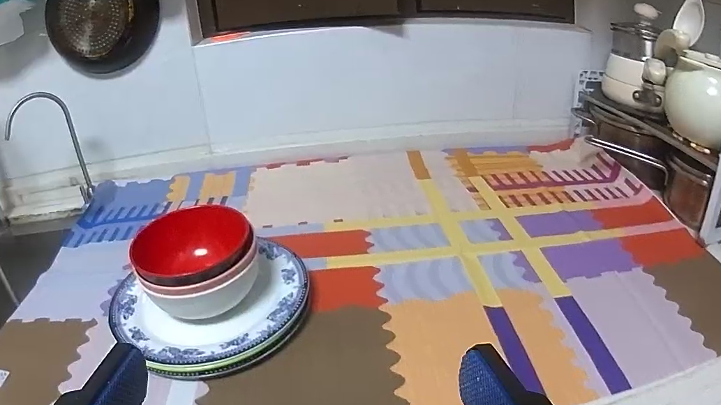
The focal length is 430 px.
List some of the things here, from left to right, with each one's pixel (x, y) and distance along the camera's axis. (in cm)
- red bowl: [195, 245], 44.8 cm
- white bowl: [215, 302], 38.6 cm
- blue and white plate: [279, 293], 43.8 cm

